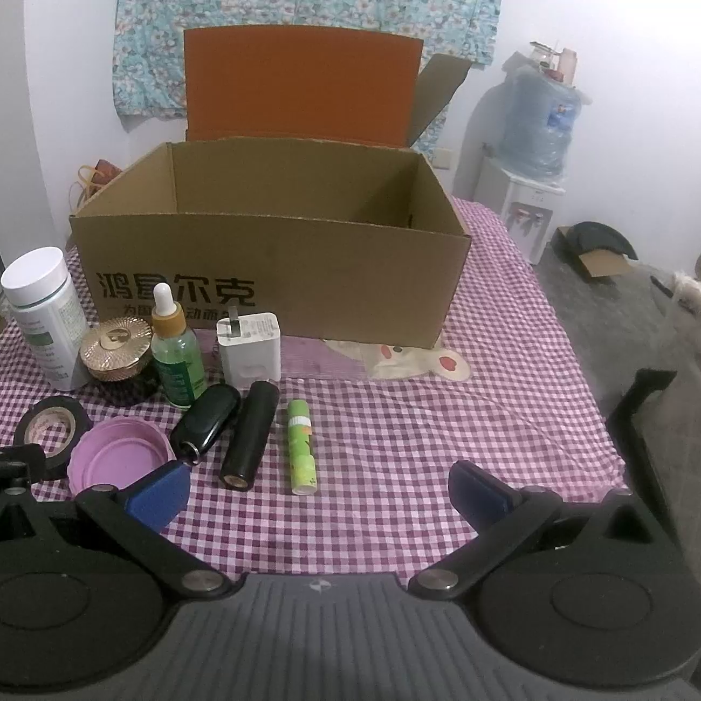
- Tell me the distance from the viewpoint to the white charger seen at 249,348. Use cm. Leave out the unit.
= 25.2
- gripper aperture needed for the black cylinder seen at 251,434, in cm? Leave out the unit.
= 2.2
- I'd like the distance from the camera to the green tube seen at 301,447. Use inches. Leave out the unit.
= 9.3
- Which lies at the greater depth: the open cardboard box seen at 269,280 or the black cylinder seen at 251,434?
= open cardboard box
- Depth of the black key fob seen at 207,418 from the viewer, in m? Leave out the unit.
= 0.244
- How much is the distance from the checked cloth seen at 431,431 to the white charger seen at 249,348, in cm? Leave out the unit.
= 13.5
